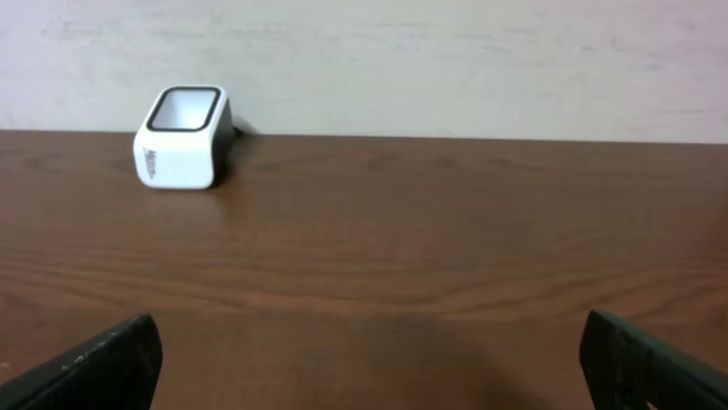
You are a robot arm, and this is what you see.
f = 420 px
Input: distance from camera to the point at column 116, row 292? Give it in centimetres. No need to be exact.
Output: 33
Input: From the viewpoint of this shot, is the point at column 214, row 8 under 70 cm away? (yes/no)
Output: Yes
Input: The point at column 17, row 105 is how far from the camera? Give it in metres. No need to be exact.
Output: 0.60
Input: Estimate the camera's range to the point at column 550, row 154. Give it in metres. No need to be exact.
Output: 0.55
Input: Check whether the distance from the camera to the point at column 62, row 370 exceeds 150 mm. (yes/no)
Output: No
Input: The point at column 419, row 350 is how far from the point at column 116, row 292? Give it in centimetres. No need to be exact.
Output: 24
